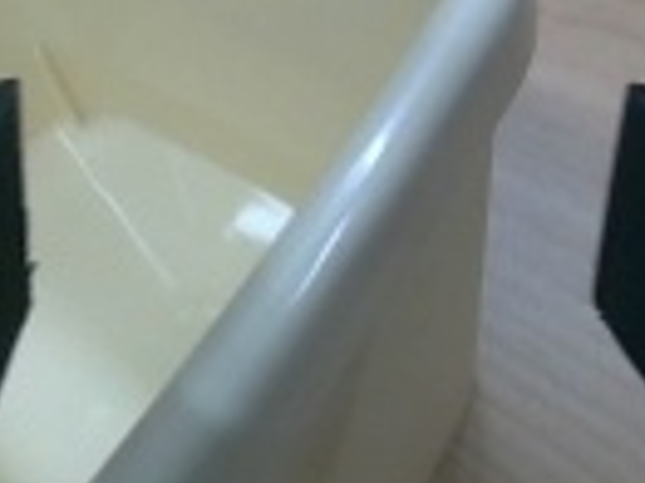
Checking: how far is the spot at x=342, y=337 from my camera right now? ~11.7 cm.
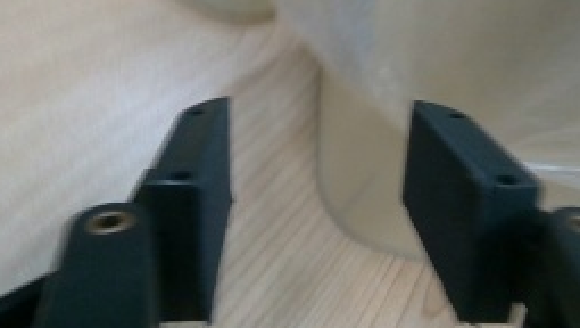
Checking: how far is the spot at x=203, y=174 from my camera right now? ~7.9 cm.
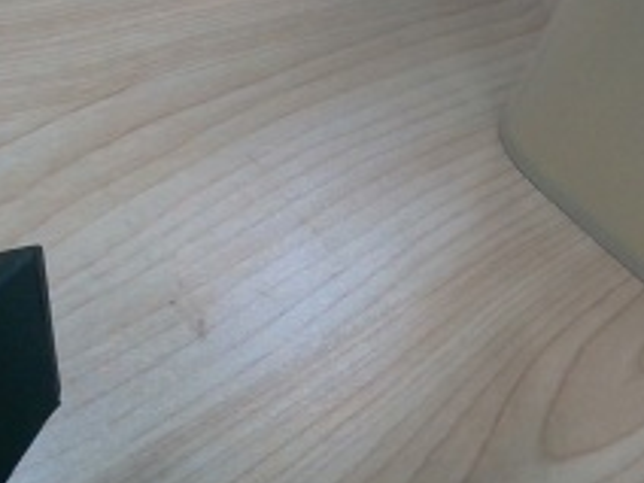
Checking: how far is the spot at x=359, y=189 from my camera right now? ~17.1 cm.
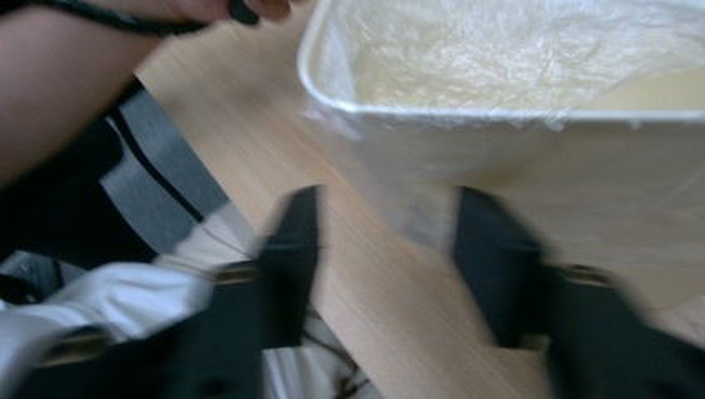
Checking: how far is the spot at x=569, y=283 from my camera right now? ~6.6 cm.
